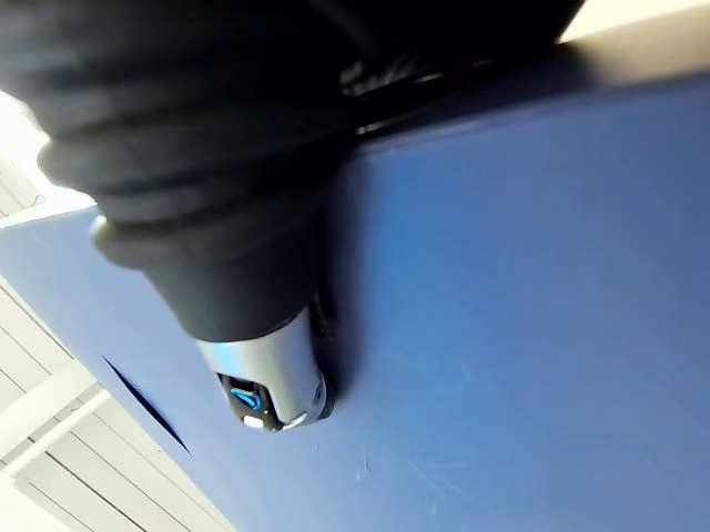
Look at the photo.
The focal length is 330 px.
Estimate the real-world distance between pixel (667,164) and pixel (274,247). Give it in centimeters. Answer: Approx. 5.9 cm.
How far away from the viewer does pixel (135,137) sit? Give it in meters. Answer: Approx. 0.051 m.
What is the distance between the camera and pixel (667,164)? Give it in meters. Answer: Approx. 0.041 m.
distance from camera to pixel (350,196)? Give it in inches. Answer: Approx. 2.5 in.
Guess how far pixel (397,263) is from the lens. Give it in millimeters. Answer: Approx. 67 mm.
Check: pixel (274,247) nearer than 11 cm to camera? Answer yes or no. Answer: Yes.
